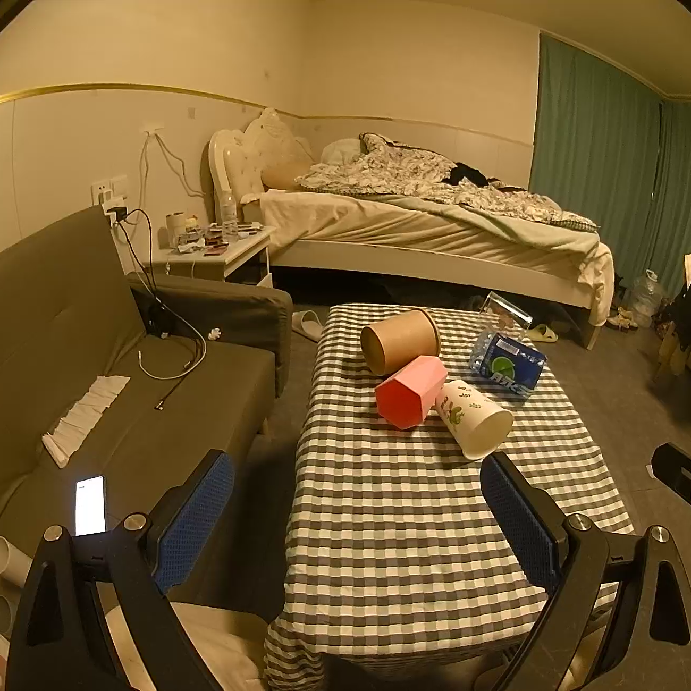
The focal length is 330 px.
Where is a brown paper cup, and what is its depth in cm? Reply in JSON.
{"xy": [393, 342], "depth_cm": 43.2}
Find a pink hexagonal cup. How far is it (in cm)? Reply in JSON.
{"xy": [405, 397], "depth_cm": 36.8}
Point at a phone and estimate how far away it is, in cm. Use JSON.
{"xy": [89, 490], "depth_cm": 44.2}
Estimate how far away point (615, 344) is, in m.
1.650
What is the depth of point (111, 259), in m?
0.734
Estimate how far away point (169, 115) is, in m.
0.873
